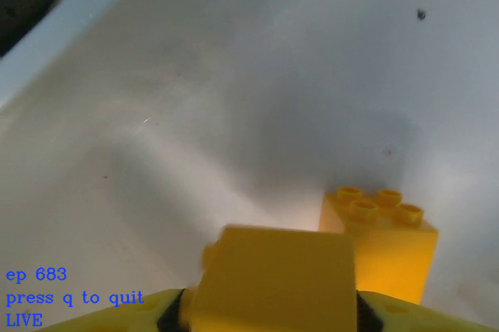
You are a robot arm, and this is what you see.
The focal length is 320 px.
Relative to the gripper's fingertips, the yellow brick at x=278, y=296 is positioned 0.002m to the right, 0.012m up and 0.008m back.
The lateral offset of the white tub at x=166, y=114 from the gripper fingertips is 0.040m to the left.
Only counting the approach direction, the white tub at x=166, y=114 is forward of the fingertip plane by 0.052m.
